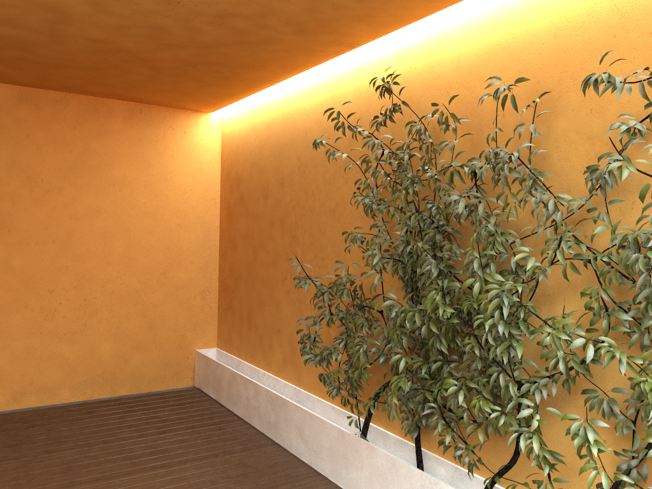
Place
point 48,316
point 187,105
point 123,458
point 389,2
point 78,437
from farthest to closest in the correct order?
point 187,105 → point 48,316 → point 78,437 → point 123,458 → point 389,2

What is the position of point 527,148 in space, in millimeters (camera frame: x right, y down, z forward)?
(960, -460, 2690)

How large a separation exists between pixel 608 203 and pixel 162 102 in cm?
459

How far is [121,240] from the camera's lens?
5.73m

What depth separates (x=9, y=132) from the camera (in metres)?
5.17

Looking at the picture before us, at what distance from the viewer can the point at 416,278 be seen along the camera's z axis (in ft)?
9.92

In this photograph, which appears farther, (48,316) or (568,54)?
(48,316)

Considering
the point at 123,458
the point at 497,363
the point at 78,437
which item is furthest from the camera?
the point at 78,437

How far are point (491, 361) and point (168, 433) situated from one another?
3.08 metres

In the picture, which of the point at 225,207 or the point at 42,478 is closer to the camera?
the point at 42,478

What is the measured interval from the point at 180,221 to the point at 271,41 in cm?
277

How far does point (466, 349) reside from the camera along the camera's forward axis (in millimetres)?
2591

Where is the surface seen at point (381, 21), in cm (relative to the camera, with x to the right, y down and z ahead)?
(33, -135, 340)

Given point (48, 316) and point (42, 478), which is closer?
point (42, 478)

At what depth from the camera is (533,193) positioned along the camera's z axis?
283 cm

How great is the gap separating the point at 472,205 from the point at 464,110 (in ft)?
2.33

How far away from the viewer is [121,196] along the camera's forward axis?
18.8ft

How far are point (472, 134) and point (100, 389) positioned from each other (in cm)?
447

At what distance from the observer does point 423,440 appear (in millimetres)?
3485

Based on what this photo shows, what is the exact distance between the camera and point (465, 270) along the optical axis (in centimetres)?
263

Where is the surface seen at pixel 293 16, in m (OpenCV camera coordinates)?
(-0.19, -1.36, 3.37)

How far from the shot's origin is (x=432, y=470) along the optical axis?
11.1 feet

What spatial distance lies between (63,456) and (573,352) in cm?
364
